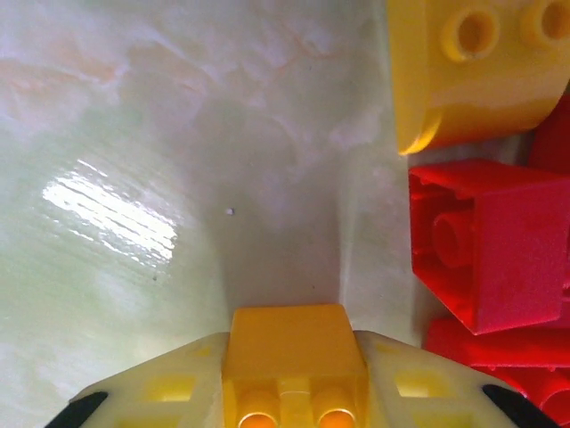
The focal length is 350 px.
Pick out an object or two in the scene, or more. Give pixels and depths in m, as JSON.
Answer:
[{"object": "rounded yellow brick", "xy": [476, 62], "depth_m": 0.068}]

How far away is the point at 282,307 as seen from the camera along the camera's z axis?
0.10 meters

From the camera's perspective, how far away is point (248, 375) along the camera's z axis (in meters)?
0.07

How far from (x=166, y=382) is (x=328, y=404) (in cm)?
3.4

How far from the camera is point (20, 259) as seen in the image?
0.09 m

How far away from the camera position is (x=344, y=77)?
0.09m

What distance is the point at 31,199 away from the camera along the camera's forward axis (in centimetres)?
8.9

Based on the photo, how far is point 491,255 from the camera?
6.8 centimetres

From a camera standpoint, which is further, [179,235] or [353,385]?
[179,235]

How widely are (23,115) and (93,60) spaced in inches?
0.87

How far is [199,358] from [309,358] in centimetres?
2.4

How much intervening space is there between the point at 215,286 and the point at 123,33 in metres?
0.07

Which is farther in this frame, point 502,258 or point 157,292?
point 157,292

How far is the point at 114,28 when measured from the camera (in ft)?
0.26

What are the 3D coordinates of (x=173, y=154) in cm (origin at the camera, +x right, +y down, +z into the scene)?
(-2.9, -1.5, 8.8)

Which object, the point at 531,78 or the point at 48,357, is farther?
the point at 48,357

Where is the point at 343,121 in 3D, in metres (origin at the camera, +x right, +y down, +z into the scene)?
(0.014, -0.024, 0.089)

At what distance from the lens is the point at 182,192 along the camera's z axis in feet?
0.30
